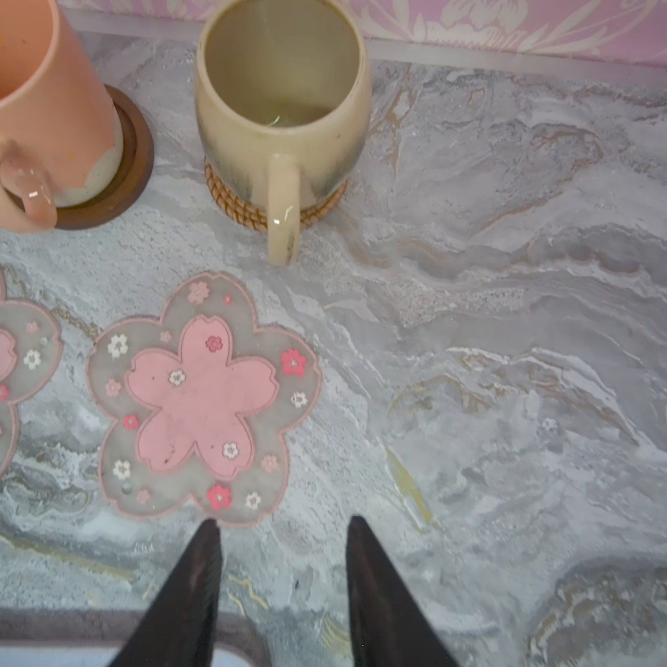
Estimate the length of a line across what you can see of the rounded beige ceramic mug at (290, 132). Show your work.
Physical size ~ 9.0 cm
Opposite edges: (199, 132), (366, 132)
Size in the image = 366 - 199 = 167 px
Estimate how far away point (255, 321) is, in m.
0.257
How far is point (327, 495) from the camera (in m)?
0.237
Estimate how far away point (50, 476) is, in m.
0.239
